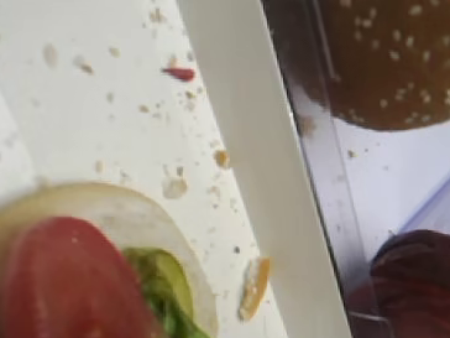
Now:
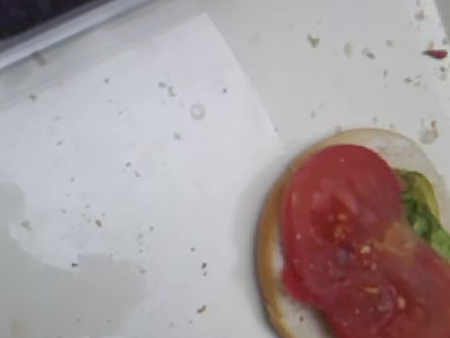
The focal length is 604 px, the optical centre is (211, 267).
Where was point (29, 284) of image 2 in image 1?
out of view
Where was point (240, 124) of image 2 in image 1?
out of view
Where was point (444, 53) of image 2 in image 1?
[190, 74]
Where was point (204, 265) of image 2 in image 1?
out of view
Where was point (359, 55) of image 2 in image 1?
[68, 66]
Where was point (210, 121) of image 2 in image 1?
out of view
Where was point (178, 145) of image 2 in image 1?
out of view
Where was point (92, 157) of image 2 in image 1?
out of view
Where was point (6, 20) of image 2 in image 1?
out of view
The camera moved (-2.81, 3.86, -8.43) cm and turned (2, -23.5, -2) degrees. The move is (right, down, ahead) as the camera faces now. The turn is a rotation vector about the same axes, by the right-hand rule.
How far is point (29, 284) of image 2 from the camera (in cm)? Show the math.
Match in image 1: out of view, so can't triangulate
Depth: about 20.7 cm
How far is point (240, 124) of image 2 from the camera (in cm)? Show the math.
Match in image 1: out of view, so can't triangulate
Depth: about 22.8 cm
